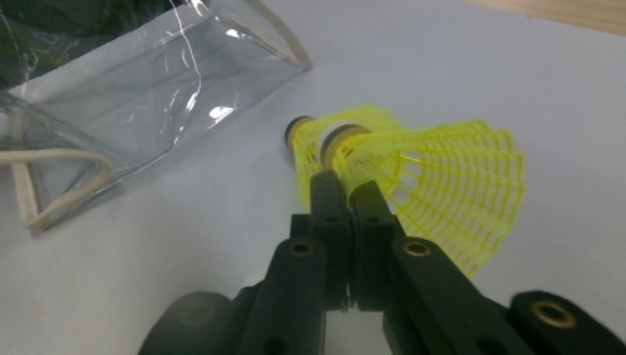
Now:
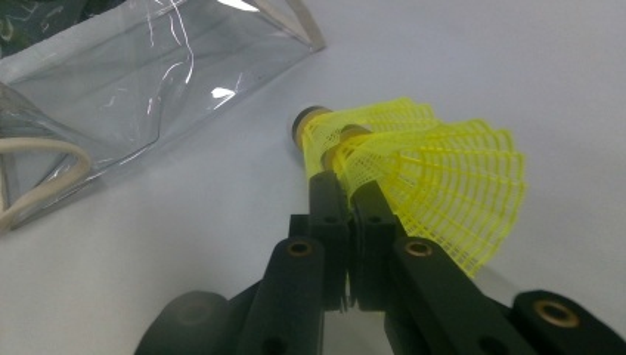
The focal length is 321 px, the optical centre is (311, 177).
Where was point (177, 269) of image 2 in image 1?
[191, 254]
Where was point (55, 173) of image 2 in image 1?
[81, 181]
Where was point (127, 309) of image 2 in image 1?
[150, 287]
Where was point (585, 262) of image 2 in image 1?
[516, 230]
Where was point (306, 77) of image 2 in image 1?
[296, 93]
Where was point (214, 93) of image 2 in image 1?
[217, 110]
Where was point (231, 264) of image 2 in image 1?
[235, 247]
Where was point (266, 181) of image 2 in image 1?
[263, 180]
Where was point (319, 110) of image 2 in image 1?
[306, 118]
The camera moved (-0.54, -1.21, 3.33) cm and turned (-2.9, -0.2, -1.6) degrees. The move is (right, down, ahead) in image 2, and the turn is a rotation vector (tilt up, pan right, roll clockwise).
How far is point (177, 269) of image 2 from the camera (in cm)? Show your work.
In image 1: (191, 254)
Lens distortion: small
Without the rotation = (191, 254) rotated by (2.9, 0.2, 1.6) degrees = (192, 234)
Shift in y = 234 - 269 = -35 px
Pixels from centre = 234 - 177 = 57 px
Depth = (focal length * move down - pixels from centre * move ahead) / shift = (321 * (-1.21) - 57 * 3.33) / (-35) = (-388.41 - 189.81) / (-35) = -578.22 / (-35) = 16.5 cm
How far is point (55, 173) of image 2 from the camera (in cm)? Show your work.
In image 1: (81, 181)
Lens distortion: small
Without the rotation = (81, 181) rotated by (2.9, 0.2, 1.6) degrees = (83, 158)
Shift in x = 83 - 55 = 28 px
Pixels from centre = 83 - 311 = -228 px
Depth = (focal length * move right - pixels from centre * move ahead) / shift = (321 * (-0.54) - (-228) * 3.33) / 28 = (-173.34 - (-759.24)) / 28 = 585.9 / 28 = 20.9 cm
